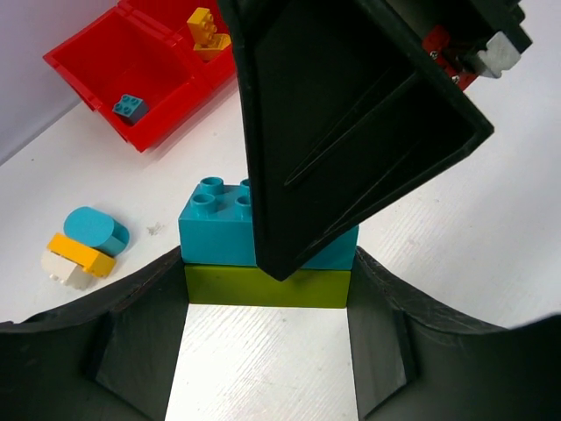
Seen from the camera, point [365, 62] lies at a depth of 0.08 m.
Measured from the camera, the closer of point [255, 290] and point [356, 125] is point [356, 125].
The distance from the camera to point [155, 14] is 0.49 m.
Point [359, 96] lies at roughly 0.08 m from the camera.
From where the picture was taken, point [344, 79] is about 0.08 m away.
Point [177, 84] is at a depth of 0.47 m.
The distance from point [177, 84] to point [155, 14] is 0.12 m.
